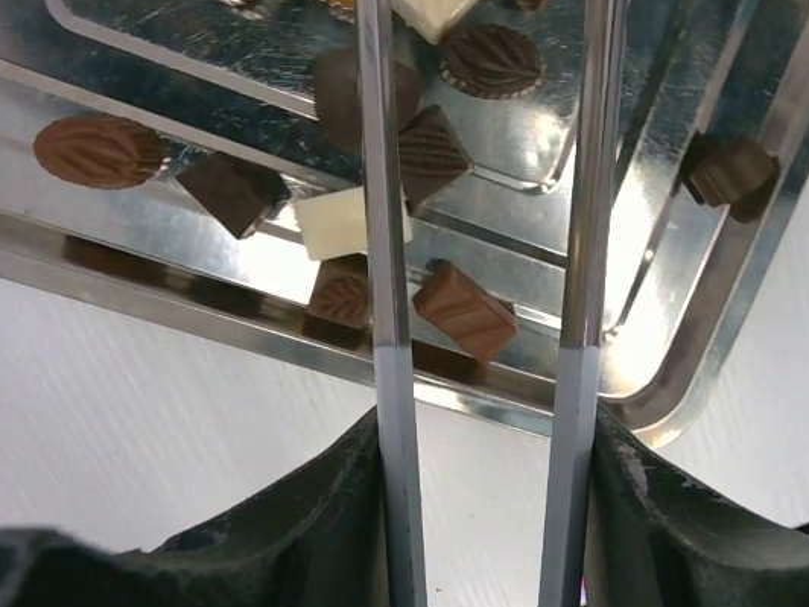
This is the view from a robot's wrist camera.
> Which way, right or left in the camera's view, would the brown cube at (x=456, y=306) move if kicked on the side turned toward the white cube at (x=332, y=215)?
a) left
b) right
b
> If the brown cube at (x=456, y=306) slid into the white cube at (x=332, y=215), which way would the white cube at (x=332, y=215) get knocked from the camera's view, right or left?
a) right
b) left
b
